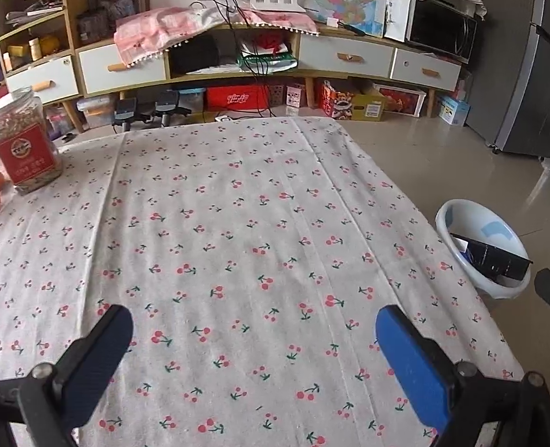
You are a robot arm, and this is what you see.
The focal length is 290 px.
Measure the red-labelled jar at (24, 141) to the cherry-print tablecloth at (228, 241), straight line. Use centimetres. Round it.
33 cm
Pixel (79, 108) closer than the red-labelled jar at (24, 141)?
no
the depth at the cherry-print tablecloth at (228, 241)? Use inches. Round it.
12 in
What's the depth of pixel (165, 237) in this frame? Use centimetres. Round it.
30 cm
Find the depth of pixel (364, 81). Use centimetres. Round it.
137 cm
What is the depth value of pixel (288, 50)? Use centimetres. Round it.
111 cm
